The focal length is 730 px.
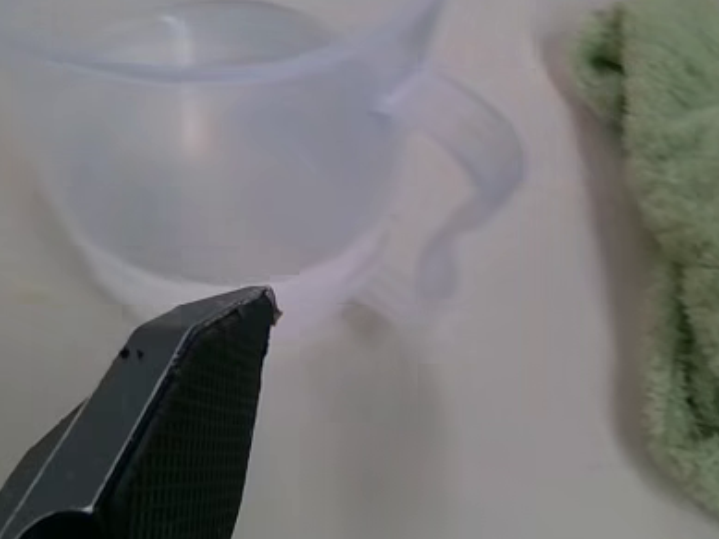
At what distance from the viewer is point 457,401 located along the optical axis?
0.188 metres

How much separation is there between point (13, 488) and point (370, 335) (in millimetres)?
136

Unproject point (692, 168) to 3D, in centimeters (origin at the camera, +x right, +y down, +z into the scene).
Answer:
(9.0, -2.7, 19.0)

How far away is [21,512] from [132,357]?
0.019 meters

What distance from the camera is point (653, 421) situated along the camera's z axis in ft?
0.590

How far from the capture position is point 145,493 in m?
0.064

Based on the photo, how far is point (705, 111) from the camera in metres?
0.203

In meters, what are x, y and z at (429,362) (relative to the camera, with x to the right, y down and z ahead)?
(0.019, 0.025, 0.192)

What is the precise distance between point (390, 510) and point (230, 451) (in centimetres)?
10.0

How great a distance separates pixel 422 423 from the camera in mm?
184

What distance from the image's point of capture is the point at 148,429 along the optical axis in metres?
0.065

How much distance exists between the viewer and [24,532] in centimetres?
5.7

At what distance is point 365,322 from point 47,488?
0.451 feet

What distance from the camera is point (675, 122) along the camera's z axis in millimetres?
202

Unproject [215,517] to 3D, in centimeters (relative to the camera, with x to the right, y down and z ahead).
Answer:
(-1.5, 2.6, 7.8)

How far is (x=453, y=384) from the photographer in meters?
0.190

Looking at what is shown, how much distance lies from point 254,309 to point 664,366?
131 mm
